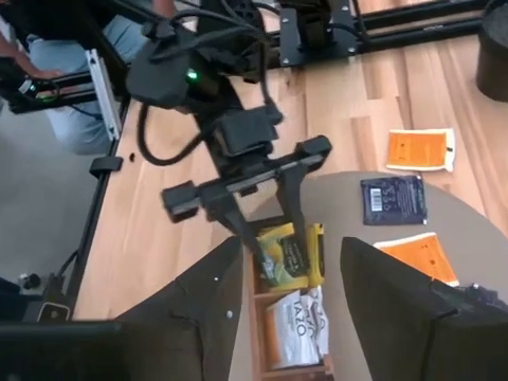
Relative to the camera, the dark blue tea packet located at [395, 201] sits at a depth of 43 cm.
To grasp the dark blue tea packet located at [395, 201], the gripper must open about 7 cm.
